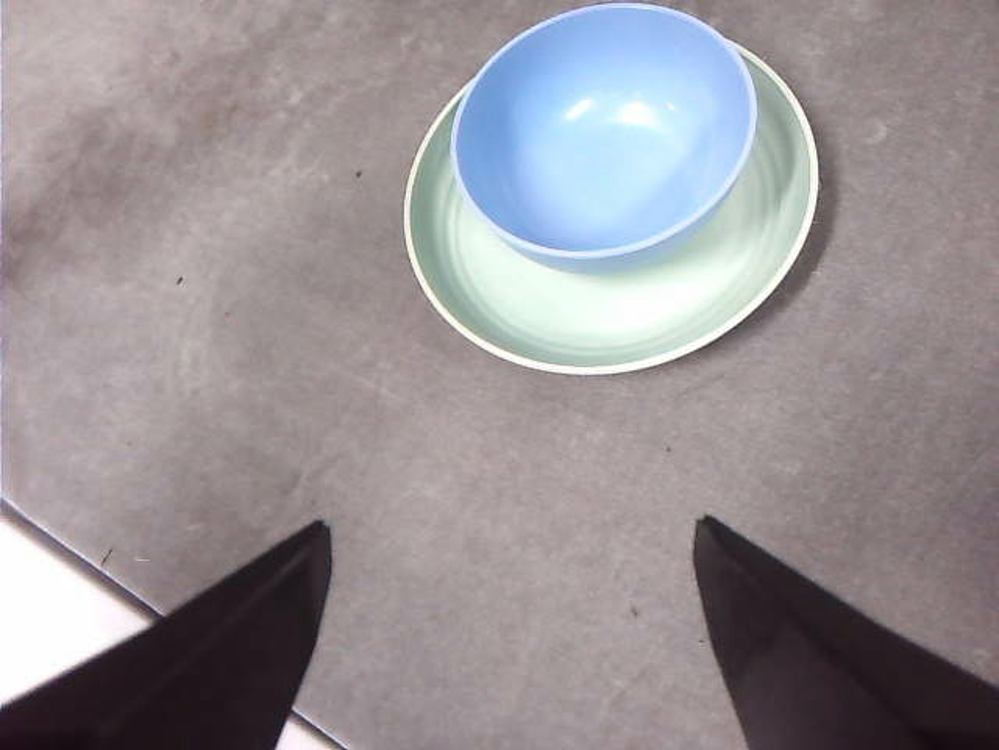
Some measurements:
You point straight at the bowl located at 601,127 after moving 4.9 cm to the right and 5.8 cm up.
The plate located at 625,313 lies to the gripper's right.
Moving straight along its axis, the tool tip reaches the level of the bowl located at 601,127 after 30.5 cm.
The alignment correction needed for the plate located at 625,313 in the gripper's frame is 5.5 cm to the right and 2.5 cm down.
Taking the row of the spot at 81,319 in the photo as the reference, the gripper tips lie below it.
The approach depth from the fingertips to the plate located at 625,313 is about 22.5 cm.
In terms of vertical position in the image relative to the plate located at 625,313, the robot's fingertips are further down.
